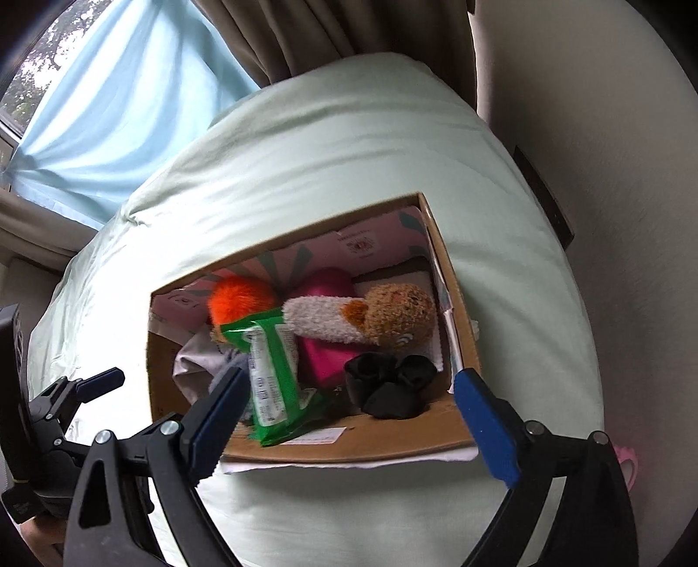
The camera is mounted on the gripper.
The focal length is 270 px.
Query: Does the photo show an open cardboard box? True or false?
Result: True.
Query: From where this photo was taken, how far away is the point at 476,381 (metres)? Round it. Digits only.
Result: 0.10
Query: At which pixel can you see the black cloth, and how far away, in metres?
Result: 393,384, 0.19 m
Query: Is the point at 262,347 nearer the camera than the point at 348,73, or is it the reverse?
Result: point at 262,347
